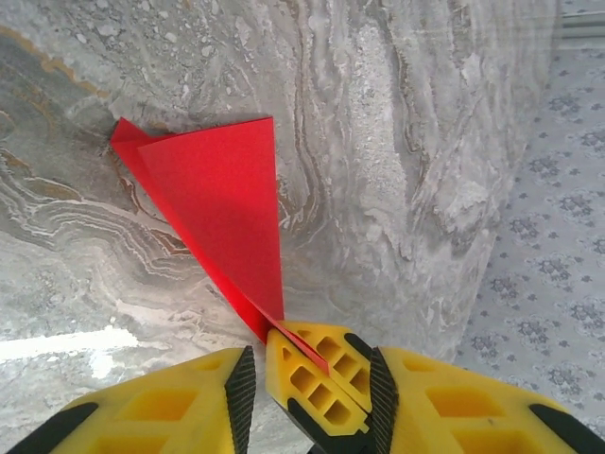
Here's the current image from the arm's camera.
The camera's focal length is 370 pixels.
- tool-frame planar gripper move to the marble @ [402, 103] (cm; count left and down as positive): -7, -4
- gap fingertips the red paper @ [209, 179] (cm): 10
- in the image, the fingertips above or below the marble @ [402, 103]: below
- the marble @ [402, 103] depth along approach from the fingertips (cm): 22
